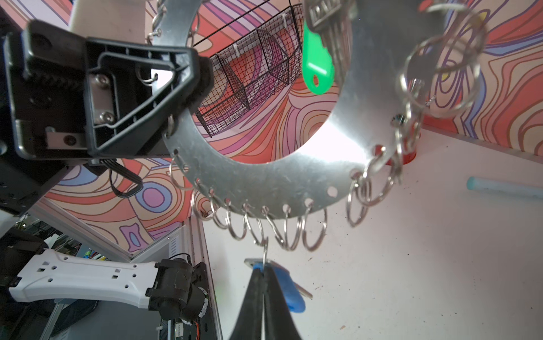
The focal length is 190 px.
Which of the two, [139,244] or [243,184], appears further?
[139,244]

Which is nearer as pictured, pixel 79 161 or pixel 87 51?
pixel 87 51

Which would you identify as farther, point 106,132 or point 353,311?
point 353,311

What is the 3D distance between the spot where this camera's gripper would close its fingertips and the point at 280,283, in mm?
16

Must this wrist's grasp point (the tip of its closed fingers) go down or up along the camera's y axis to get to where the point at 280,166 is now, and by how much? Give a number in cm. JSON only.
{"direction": "up", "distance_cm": 5.2}

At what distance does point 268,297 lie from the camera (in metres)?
0.072

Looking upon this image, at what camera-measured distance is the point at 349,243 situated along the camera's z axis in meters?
0.413

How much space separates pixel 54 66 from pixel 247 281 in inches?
18.27

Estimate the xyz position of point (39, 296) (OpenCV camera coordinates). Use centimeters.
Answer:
(-34.3, 18.4, 29.3)

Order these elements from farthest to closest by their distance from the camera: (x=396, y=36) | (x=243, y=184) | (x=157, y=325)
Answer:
(x=157, y=325) > (x=243, y=184) > (x=396, y=36)

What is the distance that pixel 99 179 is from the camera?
0.537m

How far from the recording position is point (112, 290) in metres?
0.327

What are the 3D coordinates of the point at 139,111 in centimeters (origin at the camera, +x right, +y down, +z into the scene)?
(-6.8, -3.0, 10.7)

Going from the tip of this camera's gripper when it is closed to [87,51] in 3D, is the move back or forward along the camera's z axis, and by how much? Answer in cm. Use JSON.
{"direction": "forward", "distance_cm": 1.8}

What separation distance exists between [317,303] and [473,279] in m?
0.248

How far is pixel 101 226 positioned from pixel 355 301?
720 mm

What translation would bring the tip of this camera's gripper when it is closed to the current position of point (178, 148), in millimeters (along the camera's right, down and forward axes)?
(-47, -62, 17)

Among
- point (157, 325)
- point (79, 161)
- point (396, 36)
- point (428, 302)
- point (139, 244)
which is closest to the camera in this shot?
point (396, 36)

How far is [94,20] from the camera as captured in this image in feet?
0.428

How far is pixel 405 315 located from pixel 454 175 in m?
0.310

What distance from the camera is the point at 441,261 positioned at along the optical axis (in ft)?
1.083

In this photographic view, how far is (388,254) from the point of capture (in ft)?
1.211

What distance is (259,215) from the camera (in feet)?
0.304

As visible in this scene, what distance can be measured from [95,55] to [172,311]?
15.87 inches

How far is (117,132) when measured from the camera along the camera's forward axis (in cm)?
11.0

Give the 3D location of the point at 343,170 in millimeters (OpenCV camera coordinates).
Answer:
(32, 0, 74)
